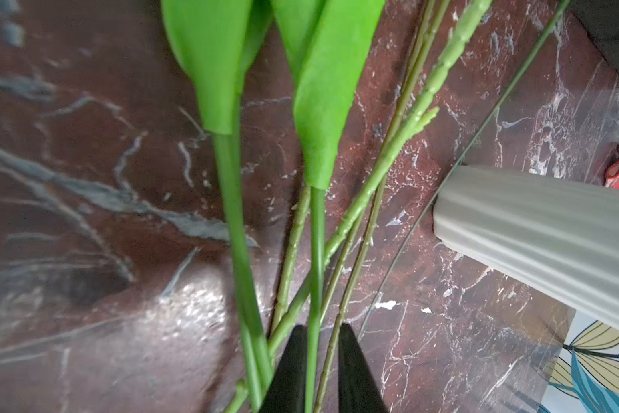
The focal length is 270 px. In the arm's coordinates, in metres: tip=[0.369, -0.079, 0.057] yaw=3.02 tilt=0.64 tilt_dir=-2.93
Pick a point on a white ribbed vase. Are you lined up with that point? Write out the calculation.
White ribbed vase: at (609, 249)
Where the gripper would land if it went straight down: (299, 308)
Gap right in the picture ~ 0.108 m
Gap up in the picture ~ 0.019 m
Picture right, in the arm's axes = (cos(yaw), sin(yaw)) = (cos(3.02), sin(3.02)) = (-0.993, 0.121)
Picture up, in the arm's axes = (-sin(yaw), cos(yaw)) = (-0.121, -0.993)
Move = gap right * picture right + gap up * picture up = 0.108 * (-0.993, 0.121) + 0.019 * (-0.121, -0.993) = (-0.110, -0.006) m
Target = tip + move = (0.369, -0.079) + (-0.110, -0.006) = (0.259, -0.085) m
Length of the move = sqrt((-0.110)**2 + (-0.006)**2) = 0.110 m
Lined up (within 0.02 m)? 0.110 >= 0.02, so no
